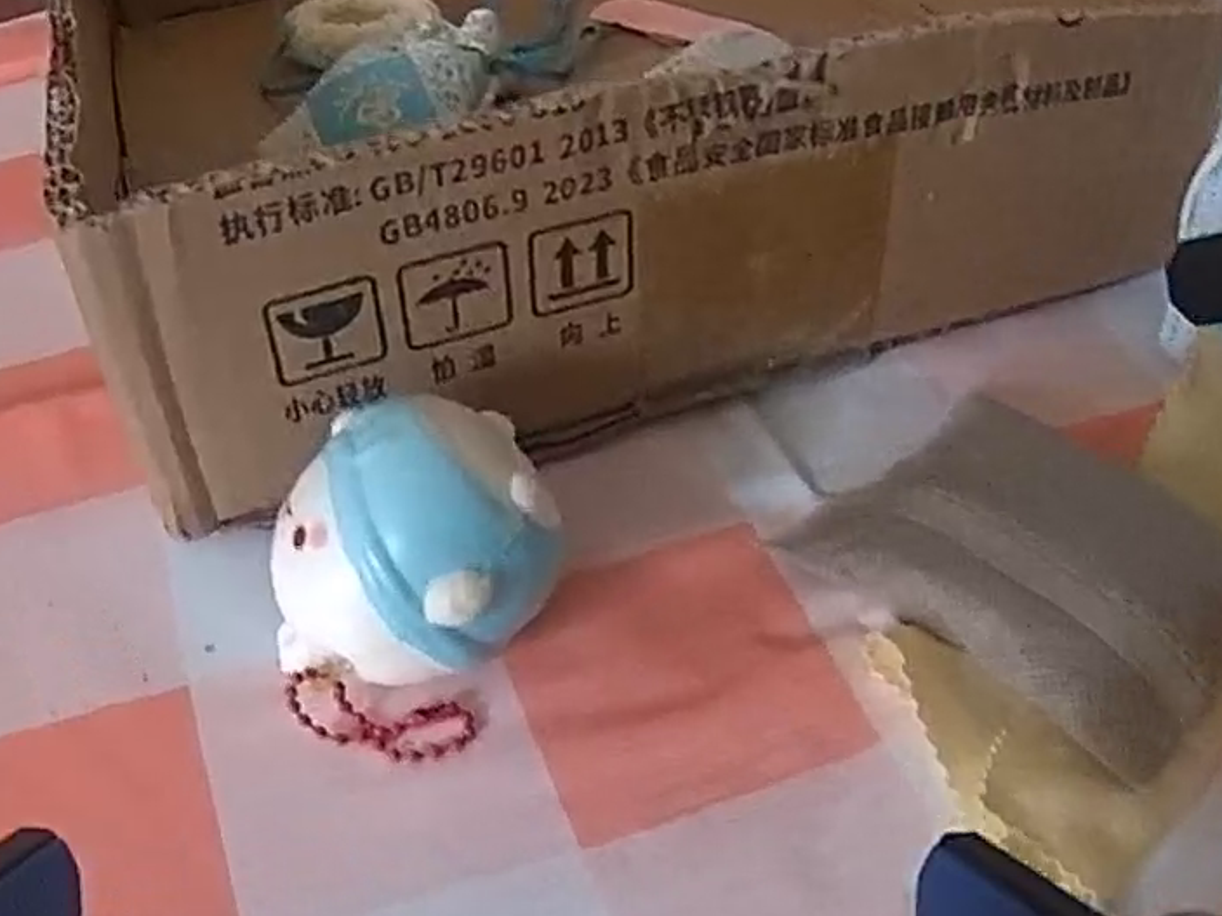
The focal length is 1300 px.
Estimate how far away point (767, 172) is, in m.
0.23
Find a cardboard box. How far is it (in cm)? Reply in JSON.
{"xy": [981, 134], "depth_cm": 24.1}
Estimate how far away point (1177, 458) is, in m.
0.23
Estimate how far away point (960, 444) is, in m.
0.24
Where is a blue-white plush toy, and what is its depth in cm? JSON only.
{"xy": [421, 534], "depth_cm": 19.9}
